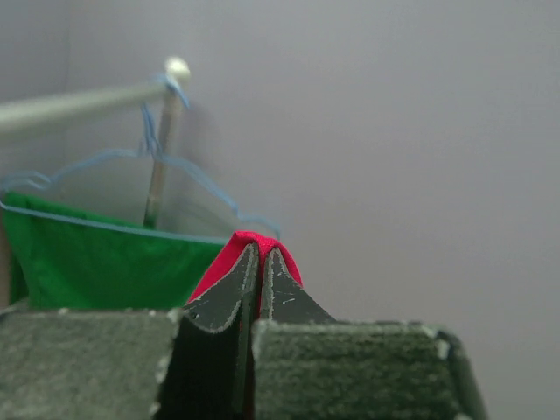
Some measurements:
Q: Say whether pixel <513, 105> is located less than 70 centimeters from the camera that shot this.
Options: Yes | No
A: Yes
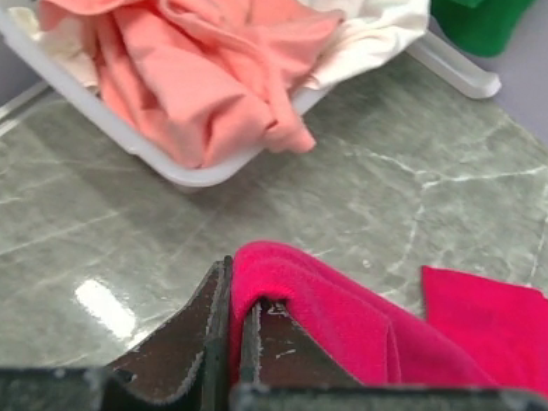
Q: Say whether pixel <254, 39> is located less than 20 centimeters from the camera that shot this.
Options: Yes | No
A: No
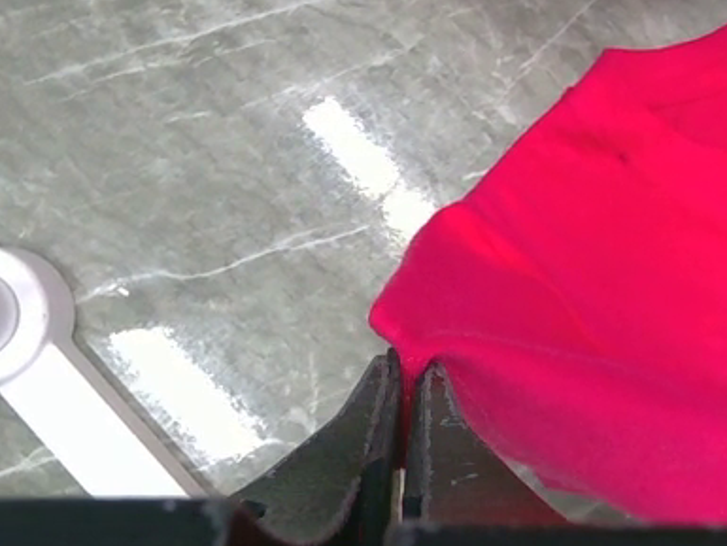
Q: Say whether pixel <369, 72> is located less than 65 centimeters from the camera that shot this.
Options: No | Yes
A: Yes
